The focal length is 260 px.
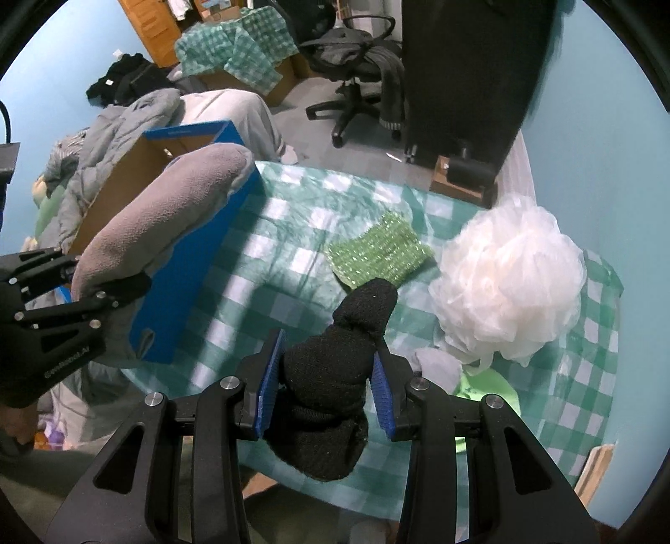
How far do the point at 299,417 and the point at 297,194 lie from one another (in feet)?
0.990

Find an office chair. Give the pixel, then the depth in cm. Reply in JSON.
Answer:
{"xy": [360, 71], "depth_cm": 86.5}

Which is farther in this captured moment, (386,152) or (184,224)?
(386,152)

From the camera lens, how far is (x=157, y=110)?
2.636ft

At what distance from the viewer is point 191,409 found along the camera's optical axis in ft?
0.219

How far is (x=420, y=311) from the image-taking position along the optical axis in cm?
26.2

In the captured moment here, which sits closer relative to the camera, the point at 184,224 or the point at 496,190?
the point at 184,224

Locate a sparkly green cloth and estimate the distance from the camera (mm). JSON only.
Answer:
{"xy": [379, 251], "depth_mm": 279}

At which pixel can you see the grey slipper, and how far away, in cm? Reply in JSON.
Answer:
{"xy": [159, 218], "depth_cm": 13.3}

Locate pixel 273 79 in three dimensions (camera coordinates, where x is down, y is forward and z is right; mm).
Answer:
(-1196, 1268, -315)

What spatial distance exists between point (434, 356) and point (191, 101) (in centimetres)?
152.5

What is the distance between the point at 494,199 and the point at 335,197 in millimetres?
1026

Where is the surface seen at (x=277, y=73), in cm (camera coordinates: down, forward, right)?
(-121.5, 122.9, -28.2)

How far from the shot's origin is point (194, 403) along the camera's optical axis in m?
0.070

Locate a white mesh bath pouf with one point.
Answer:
(509,293)

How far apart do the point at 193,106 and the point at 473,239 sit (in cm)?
139.6

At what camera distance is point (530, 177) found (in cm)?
62.2

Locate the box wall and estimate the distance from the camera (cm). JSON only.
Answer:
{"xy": [197, 268], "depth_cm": 30.3}

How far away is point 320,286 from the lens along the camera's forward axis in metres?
0.291

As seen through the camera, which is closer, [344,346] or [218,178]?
[344,346]

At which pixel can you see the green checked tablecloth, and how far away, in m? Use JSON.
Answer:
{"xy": [260, 272], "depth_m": 0.310}

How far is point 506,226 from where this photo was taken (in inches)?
6.07

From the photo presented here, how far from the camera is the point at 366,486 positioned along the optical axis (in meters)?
0.200
